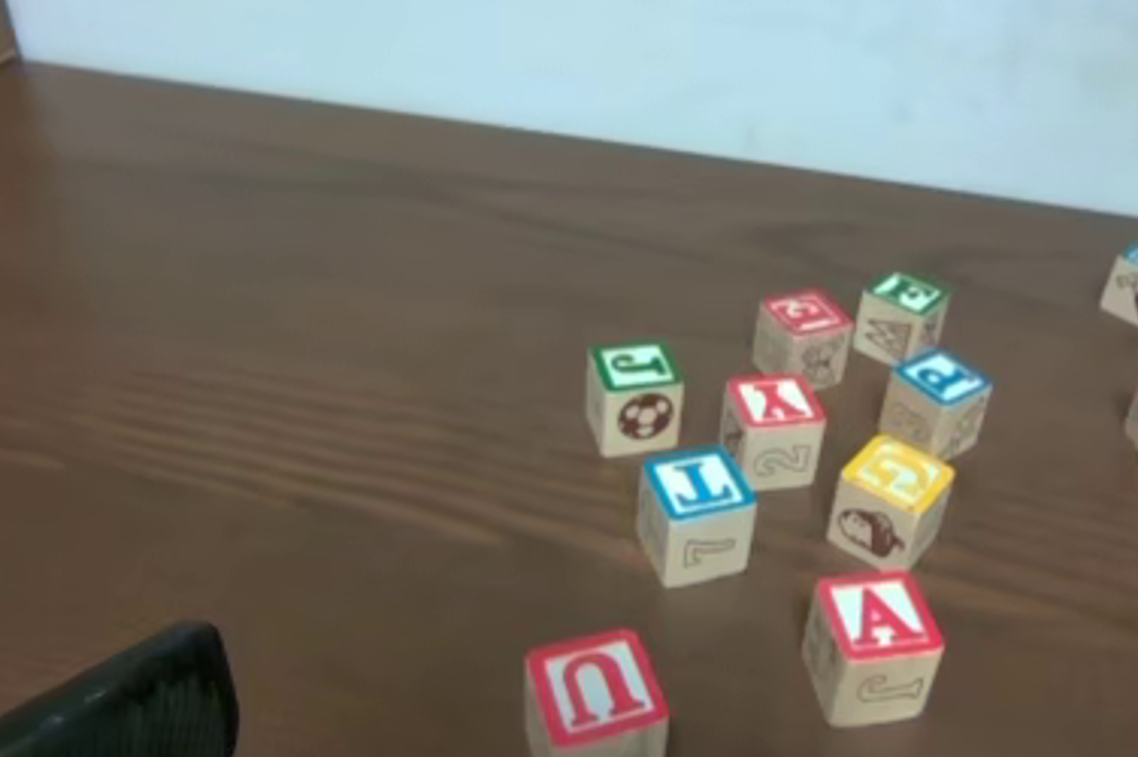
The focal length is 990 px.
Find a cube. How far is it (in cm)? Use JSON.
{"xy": [697, 495], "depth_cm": 31.3}
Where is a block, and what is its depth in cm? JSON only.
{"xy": [594, 704], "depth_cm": 24.6}
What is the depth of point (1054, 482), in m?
0.381
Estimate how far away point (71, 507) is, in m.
0.323
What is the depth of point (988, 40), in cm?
56.1
